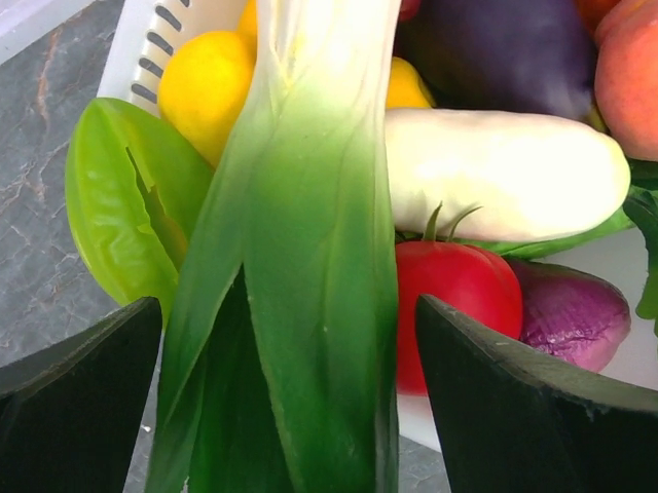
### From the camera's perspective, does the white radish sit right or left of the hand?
right

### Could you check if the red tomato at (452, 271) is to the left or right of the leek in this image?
right

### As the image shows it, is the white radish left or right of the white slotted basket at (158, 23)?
right

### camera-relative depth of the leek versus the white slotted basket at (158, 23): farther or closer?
closer

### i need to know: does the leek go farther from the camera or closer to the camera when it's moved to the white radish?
farther

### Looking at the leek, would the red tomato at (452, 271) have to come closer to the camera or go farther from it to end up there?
closer

